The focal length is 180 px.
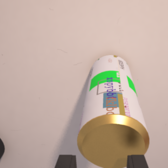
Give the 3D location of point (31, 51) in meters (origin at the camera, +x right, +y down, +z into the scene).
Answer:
(-0.069, -0.042, 0.242)

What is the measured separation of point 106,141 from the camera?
0.401 ft

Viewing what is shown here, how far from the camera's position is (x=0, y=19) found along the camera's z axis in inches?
8.94

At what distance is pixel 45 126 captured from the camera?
30.1cm

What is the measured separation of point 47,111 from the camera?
0.29 m

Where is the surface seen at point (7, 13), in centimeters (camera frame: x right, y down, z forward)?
(-9.1, -8.5, 22.3)

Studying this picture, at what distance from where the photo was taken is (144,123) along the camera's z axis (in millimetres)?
123

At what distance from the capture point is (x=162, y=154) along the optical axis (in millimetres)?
303

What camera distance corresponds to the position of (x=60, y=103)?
0.28m

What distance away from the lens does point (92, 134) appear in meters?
0.12

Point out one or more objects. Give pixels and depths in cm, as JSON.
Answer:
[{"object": "can", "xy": [111, 116], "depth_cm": 11.5}]

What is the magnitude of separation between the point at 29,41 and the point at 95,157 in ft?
0.56
